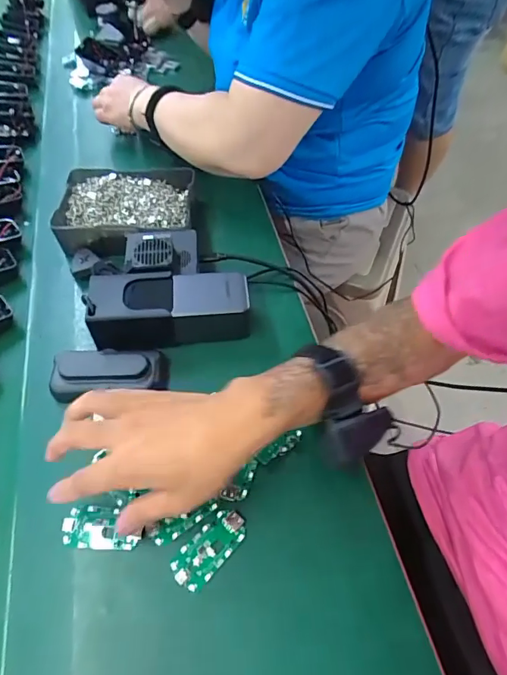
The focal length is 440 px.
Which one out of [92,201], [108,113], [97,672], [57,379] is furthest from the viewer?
[108,113]

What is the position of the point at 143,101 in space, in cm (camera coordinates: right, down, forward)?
(-15.4, -32.9, 61.4)

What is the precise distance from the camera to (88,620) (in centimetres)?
32.3

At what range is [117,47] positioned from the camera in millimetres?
798

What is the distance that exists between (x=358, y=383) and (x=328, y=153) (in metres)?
0.394

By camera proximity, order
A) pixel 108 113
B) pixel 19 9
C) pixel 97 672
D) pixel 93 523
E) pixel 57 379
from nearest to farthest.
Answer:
pixel 97 672, pixel 93 523, pixel 57 379, pixel 108 113, pixel 19 9

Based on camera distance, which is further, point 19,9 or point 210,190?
point 19,9

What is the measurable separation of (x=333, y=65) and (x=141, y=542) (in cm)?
50.2

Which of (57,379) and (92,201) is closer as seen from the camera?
(57,379)

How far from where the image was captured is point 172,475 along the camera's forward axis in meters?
0.299

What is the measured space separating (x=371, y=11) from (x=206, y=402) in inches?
17.26

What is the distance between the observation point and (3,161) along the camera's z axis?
0.631m

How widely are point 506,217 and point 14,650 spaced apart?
479mm

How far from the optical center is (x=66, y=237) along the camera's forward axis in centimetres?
51.2

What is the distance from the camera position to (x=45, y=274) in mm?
507

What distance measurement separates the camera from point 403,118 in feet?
2.049

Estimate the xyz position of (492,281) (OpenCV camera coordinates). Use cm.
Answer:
(18.5, -4.3, 34.1)

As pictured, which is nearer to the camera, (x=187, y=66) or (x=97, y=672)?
(x=97, y=672)

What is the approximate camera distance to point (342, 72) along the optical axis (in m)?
0.484

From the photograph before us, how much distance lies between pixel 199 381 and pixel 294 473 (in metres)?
0.134

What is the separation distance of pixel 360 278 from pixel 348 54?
0.416 m

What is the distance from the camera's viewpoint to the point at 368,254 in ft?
2.630

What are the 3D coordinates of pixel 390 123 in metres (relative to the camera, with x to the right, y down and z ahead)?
(0.194, -0.304, 0.624)
